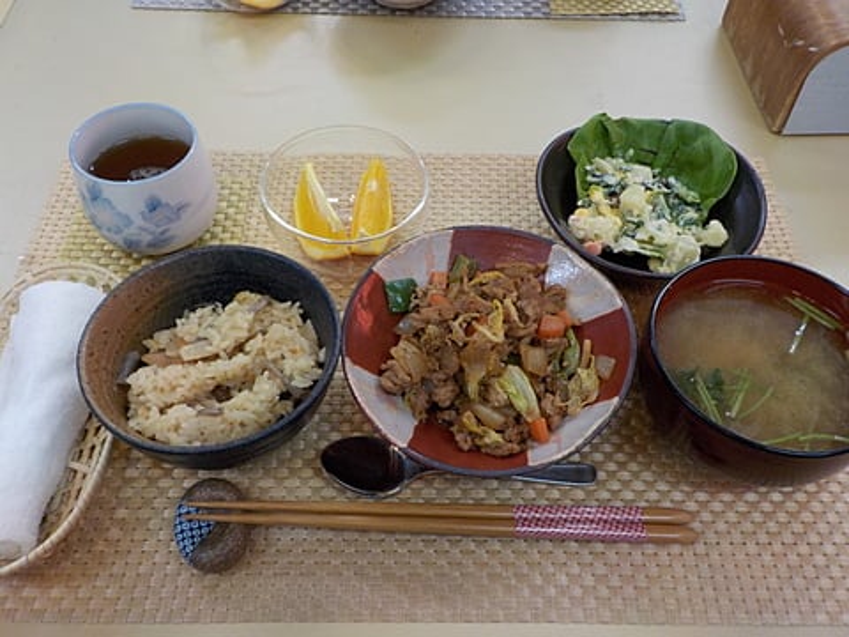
The black bowl with salad at <650, 195> appears at a camera distance of 0.67m.
The metal spoon appears at a camera distance of 0.56m.
The plate of stir-fried pork and vegetables appears at a camera distance of 0.57m.
The glass bowl at <342, 190> appears at a camera distance of 0.69m.
The wooden chopstick at <466, 519> appears at a camera distance of 0.55m.
Judging from the image, the wooden chopstick at <466, 519> is about 0.23m long.
The true width of the glass bowl at <342, 190> is 0.10m.
The estimated width of the plate of stir-fried pork and vegetables is 0.14m.
